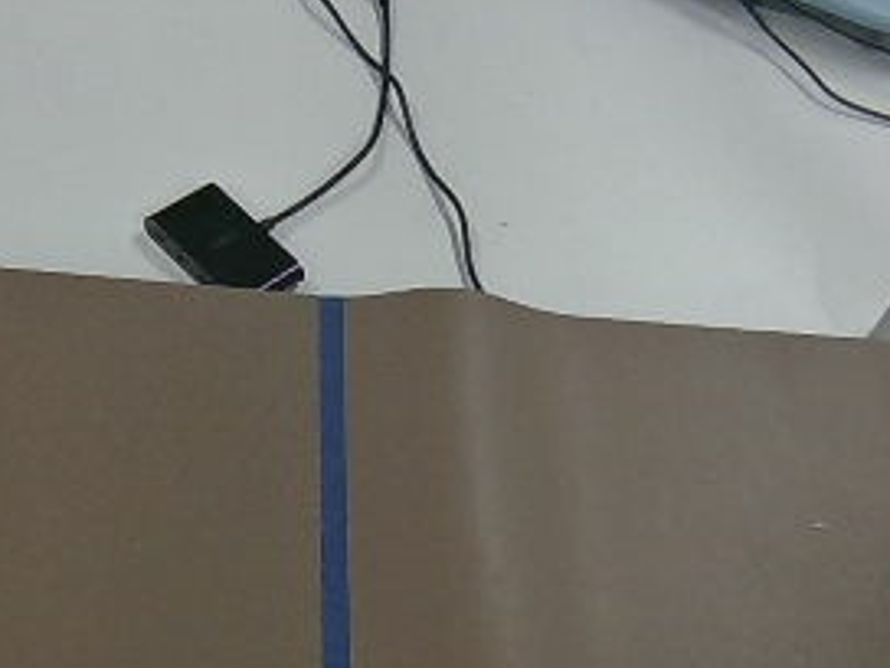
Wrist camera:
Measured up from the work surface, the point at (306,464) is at 0 centimetres.
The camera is 49 centimetres above the work surface.
